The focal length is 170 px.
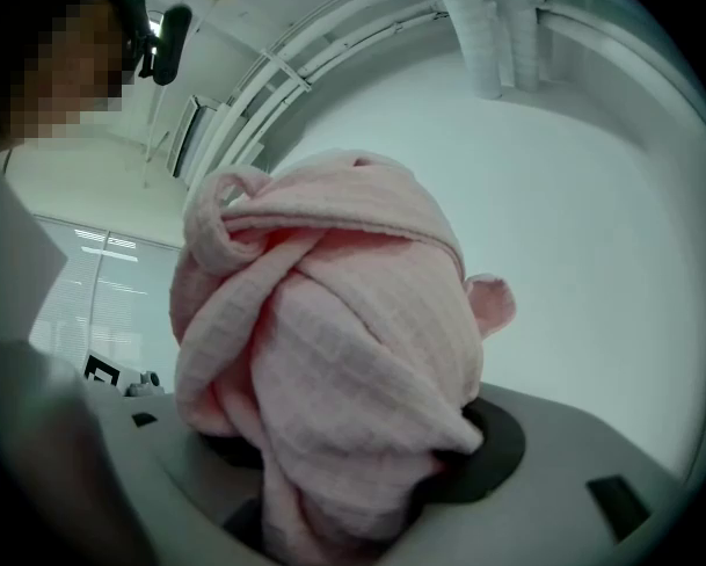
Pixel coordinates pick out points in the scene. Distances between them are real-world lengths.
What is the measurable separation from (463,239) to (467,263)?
0.070 m

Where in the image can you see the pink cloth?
(330, 370)

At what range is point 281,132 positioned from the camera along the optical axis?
1.345 m

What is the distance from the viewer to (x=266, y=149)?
1.485m

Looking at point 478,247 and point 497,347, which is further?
point 478,247

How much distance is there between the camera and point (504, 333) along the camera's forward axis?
33.8 centimetres

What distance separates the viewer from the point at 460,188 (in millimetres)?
446

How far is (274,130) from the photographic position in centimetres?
128.4

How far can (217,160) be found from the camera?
1.203 m

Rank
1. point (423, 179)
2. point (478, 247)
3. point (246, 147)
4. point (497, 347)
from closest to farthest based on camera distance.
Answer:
point (497, 347) < point (478, 247) < point (423, 179) < point (246, 147)

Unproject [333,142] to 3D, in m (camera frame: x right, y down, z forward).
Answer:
(-0.116, -0.818, 0.856)

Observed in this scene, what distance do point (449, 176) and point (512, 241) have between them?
0.924ft

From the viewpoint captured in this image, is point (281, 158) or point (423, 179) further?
point (281, 158)

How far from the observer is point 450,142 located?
47.4 centimetres

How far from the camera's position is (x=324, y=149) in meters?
0.895

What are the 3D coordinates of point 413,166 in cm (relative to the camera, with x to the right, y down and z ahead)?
(21.7, -42.2, 54.8)

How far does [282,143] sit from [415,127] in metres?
1.469

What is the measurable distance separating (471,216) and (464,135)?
340 millimetres
